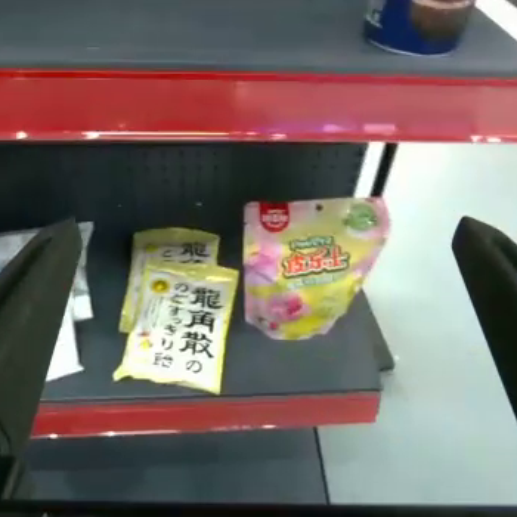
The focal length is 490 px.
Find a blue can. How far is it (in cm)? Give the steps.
Position in the image: (417, 14)
Opposite edges: (365, 20), (467, 20)
Span in the image = 467 - 365 = 102 px
Physical span ~ 6.2 cm
Depth = focal length * physical span / span in the image = 490 * 6.2 / 102 = 29.8 cm
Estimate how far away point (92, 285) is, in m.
0.714
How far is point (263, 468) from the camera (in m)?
0.960
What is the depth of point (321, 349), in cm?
66.9
